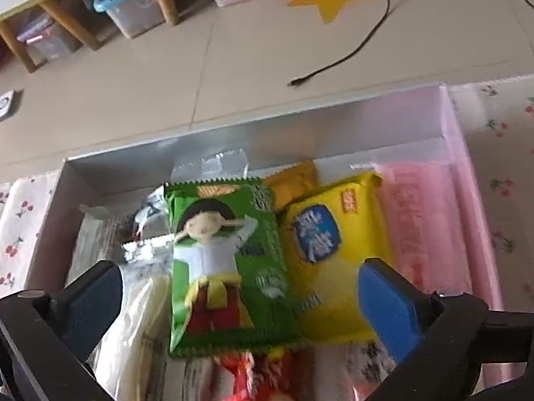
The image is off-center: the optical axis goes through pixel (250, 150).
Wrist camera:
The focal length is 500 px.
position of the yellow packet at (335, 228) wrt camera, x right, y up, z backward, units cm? (4.3, -3.7, -22.7)
